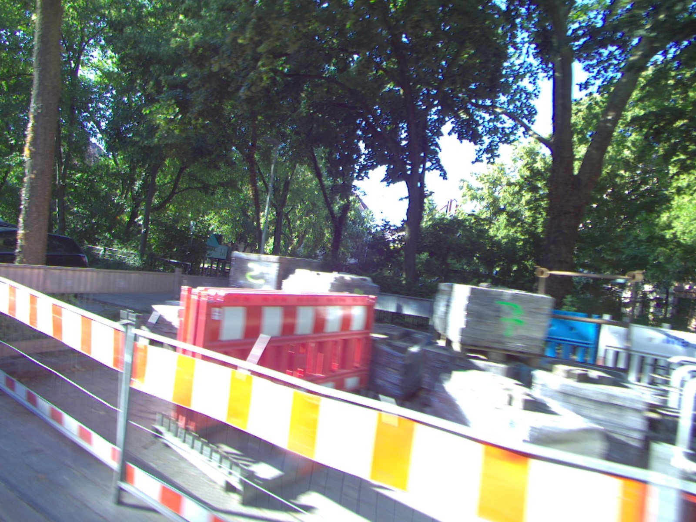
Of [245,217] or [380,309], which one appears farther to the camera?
[245,217]

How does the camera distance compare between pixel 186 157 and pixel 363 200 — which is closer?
pixel 186 157

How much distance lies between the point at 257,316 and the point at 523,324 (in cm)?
259

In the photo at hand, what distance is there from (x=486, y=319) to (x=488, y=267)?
9999 millimetres

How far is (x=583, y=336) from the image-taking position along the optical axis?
5.94m

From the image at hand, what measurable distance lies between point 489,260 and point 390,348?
9487 mm

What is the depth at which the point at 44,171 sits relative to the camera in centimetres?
518

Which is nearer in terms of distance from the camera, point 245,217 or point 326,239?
point 326,239

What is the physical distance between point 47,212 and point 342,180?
11.7 metres

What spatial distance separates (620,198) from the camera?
12.0 m

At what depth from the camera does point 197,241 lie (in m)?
17.8

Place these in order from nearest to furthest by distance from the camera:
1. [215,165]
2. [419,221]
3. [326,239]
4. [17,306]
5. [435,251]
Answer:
[17,306], [419,221], [435,251], [215,165], [326,239]

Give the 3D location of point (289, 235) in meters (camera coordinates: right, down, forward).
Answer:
(-8.45, -3.54, 61.67)

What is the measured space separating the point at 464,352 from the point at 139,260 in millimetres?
14907

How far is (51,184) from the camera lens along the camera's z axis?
5.31 m

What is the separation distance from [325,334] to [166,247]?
50.9ft

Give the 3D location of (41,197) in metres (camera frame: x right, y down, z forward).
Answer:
(-3.77, -0.75, 5.17)

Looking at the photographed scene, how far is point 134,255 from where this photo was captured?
1890 cm

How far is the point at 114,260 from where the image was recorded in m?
16.7

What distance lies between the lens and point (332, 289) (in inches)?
207

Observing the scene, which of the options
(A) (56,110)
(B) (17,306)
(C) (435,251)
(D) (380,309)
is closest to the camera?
(B) (17,306)

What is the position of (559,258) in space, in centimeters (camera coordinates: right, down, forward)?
(539, -5, 1118)

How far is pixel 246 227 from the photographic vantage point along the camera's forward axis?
199 ft
